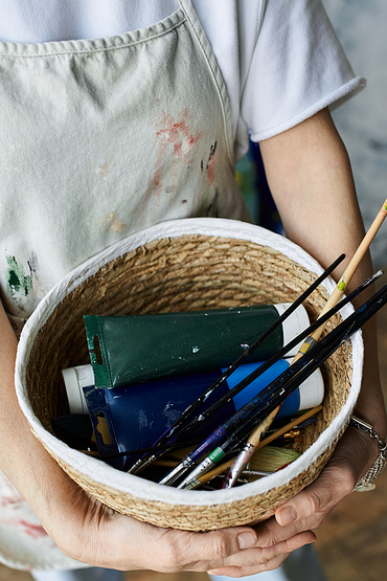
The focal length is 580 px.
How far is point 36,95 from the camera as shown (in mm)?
413

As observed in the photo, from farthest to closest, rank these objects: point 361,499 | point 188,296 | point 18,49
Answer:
1. point 361,499
2. point 188,296
3. point 18,49

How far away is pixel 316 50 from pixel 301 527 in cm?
38

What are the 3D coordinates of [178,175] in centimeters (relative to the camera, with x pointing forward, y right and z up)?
(50, -1, 10)

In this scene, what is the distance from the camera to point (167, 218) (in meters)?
0.53

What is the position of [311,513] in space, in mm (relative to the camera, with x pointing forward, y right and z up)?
(403, 81, -154)

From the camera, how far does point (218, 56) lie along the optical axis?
466mm

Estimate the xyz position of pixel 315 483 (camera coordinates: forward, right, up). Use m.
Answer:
(0.42, 0.09, -0.14)

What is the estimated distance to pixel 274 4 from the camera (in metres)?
0.47

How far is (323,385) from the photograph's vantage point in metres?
0.50

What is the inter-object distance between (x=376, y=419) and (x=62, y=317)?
280mm

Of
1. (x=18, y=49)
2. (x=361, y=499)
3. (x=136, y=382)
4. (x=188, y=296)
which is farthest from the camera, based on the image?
(x=361, y=499)

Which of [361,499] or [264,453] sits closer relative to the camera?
[264,453]

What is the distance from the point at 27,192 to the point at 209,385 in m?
0.21

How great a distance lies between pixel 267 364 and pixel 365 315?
0.08m

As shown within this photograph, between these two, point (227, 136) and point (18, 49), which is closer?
point (18, 49)

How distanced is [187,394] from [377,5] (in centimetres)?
91

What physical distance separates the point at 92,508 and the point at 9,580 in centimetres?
69

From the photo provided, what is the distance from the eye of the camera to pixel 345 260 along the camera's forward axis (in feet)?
1.71

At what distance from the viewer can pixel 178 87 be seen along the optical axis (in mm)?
454

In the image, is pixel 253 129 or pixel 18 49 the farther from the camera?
pixel 253 129

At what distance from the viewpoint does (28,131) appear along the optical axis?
0.41 meters

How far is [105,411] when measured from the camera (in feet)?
1.52
